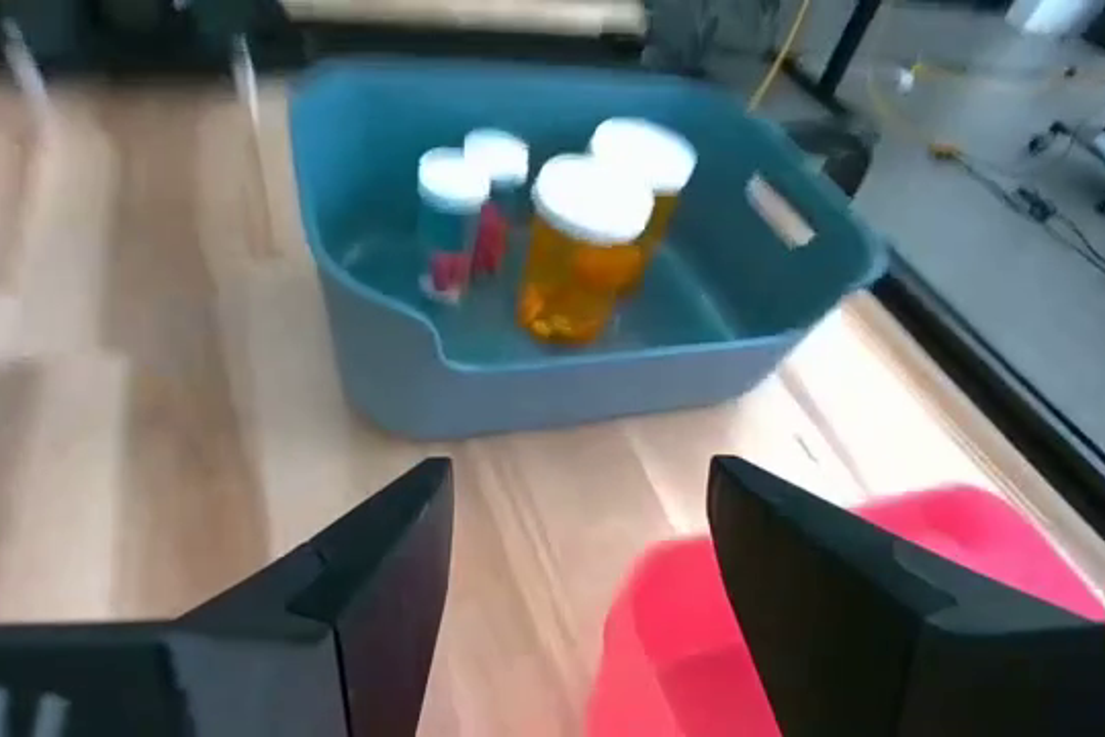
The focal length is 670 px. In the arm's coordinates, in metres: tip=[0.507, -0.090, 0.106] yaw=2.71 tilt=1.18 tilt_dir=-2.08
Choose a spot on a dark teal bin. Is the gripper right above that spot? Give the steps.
Dark teal bin: pixel (565, 392)
Where the gripper would land: (496, 719)
Error right in the image ~ 0.016 m
Error up in the image ~ 0.097 m
Image right, in the arm's axes = (cos(yaw), sin(yaw)) = (cos(2.71), sin(2.71)) = (-0.908, 0.418)
Image up, in the arm's axes = (-sin(yaw), cos(yaw)) = (-0.418, -0.908)
Move = error right * image right + error up * image up = 0.016 * (-0.908, 0.418) + 0.097 * (-0.418, -0.908) = (-0.055, -0.081) m
Goal = tip + move = (0.507, -0.090) + (-0.055, -0.081) = (0.452, -0.171) m
Distance to move = sqrt((-0.055)**2 + (-0.081)**2) = 0.098 m
Lined up (within 0.02 m)? 0.098 >= 0.02, so no
